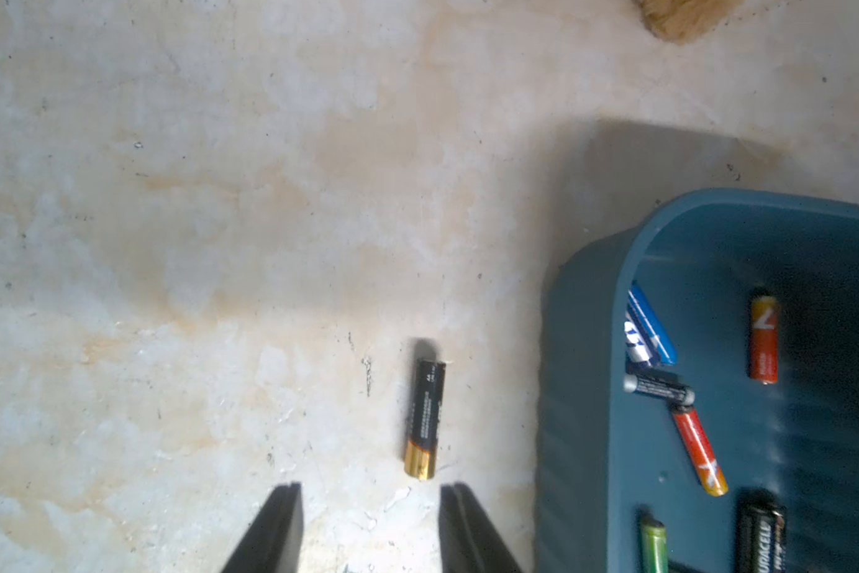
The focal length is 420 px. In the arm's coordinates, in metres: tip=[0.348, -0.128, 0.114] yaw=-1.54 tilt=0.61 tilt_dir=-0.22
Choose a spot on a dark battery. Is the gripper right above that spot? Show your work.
Dark battery: at (431, 371)
Spot straight below the gripper: (343, 412)
Offset right in the image: about 0.038 m
Offset up in the image: about 0.018 m
Image right, in the arm's axes = (cos(yaw), sin(yaw)) = (cos(-1.54), sin(-1.54)) = (0.031, -1.000)
Image up, in the arm's axes = (-sin(yaw), cos(yaw)) = (1.000, 0.031)
Move = offset right * image right + offset up * image up = 0.038 * (0.031, -1.000) + 0.018 * (1.000, 0.031) = (0.019, -0.037) m
Goal = tip + move = (0.348, -0.128) + (0.019, -0.037) = (0.367, -0.165) m
Distance to move = sqrt(0.019^2 + (-0.037)^2) = 0.042 m
Lined up (within 0.02 m)? 0.042 >= 0.02, so no
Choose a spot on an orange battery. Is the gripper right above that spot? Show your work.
Orange battery: at (763, 342)
Spot straight below the gripper: (343, 412)
Offset right in the image: about 0.222 m
Offset up in the image: about 0.027 m
Image right, in the arm's axes = (cos(yaw), sin(yaw)) = (cos(-1.54), sin(-1.54)) = (0.031, -1.000)
Image up, in the arm's axes = (-sin(yaw), cos(yaw)) = (1.000, 0.031)
Move = offset right * image right + offset up * image up = 0.222 * (0.031, -1.000) + 0.027 * (1.000, 0.031) = (0.034, -0.221) m
Goal = tip + move = (0.348, -0.128) + (0.034, -0.221) = (0.382, -0.349) m
Distance to move = sqrt(0.034^2 + (-0.221)^2) = 0.224 m
Lined up (within 0.02 m)? 0.224 >= 0.02, so no
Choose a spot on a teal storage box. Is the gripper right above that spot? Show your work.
Teal storage box: at (853, 439)
Spot straight below the gripper: (343, 412)
Offset right in the image: about 0.245 m
Offset up in the image: about -0.015 m
Image right, in the arm's axes = (cos(yaw), sin(yaw)) = (cos(-1.54), sin(-1.54)) = (0.031, -1.000)
Image up, in the arm's axes = (-sin(yaw), cos(yaw)) = (1.000, 0.031)
Move = offset right * image right + offset up * image up = 0.245 * (0.031, -1.000) + (-0.015) * (1.000, 0.031) = (-0.007, -0.245) m
Goal = tip + move = (0.348, -0.128) + (-0.007, -0.245) = (0.341, -0.373) m
Distance to move = sqrt((-0.007)^2 + (-0.245)^2) = 0.245 m
Lined up (within 0.02 m)? 0.245 >= 0.02, so no
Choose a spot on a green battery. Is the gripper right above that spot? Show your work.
Green battery: at (654, 550)
Spot straight below the gripper: (343, 412)
Offset right in the image: about 0.151 m
Offset up in the image: about -0.066 m
Image right, in the arm's axes = (cos(yaw), sin(yaw)) = (cos(-1.54), sin(-1.54)) = (0.031, -1.000)
Image up, in the arm's axes = (-sin(yaw), cos(yaw)) = (1.000, 0.031)
Move = offset right * image right + offset up * image up = 0.151 * (0.031, -1.000) + (-0.066) * (1.000, 0.031) = (-0.061, -0.153) m
Goal = tip + move = (0.348, -0.128) + (-0.061, -0.153) = (0.287, -0.281) m
Distance to move = sqrt((-0.061)^2 + (-0.153)^2) = 0.165 m
Lined up (within 0.02 m)? 0.165 >= 0.02, so no
